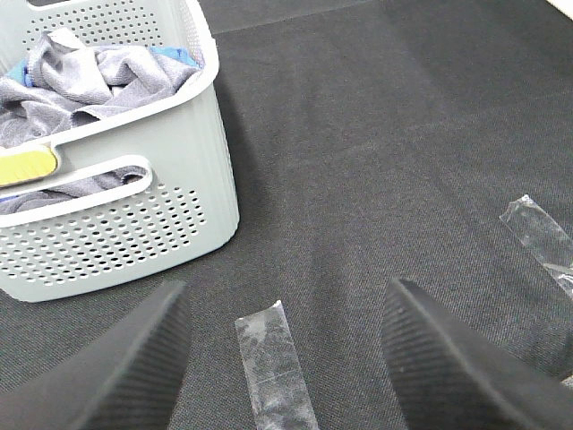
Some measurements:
Seen from the camera, of the spot at (553, 172) and the spot at (215, 355) the further one is the spot at (553, 172).
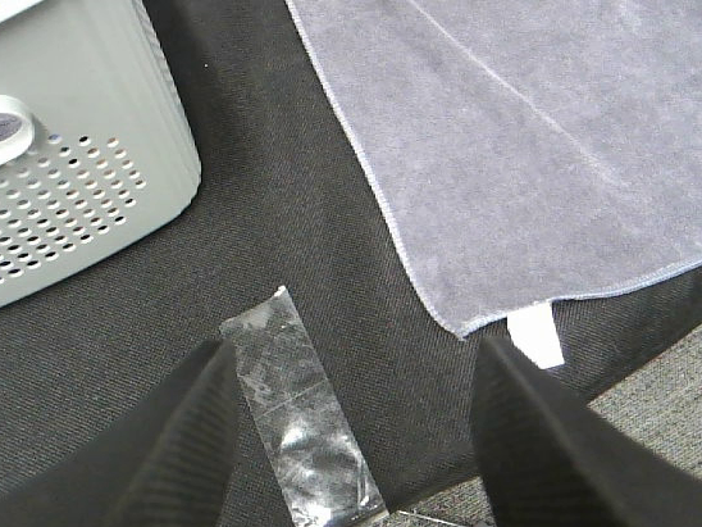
Seen from the camera, of the spot at (386, 141) and the spot at (671, 490) the further one is the spot at (386, 141).
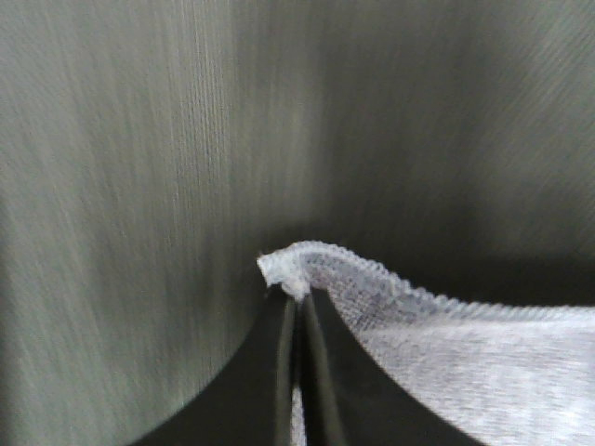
Seen from the camera, of the spot at (211, 412) and the spot at (215, 163) the further one is the spot at (215, 163).
